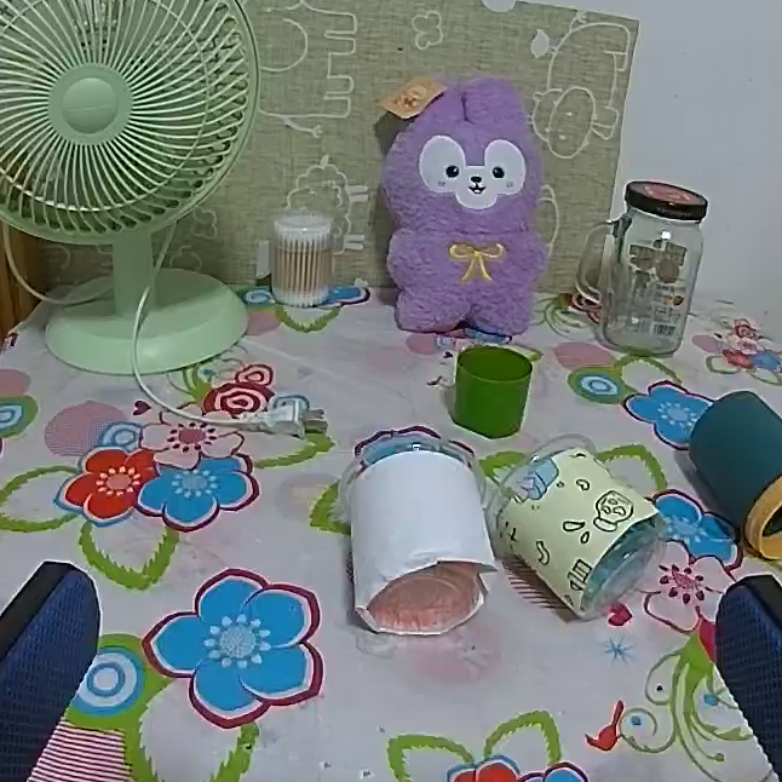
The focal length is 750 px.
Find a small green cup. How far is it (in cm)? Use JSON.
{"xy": [492, 390], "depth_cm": 49.5}
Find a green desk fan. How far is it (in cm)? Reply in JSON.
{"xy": [104, 139], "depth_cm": 42.6}
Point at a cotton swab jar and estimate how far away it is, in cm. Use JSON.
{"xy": [303, 257], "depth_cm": 66.0}
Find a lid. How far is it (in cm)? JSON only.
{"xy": [666, 201], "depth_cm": 57.8}
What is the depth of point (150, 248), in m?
0.585
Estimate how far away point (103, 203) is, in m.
0.460
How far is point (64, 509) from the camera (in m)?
0.406
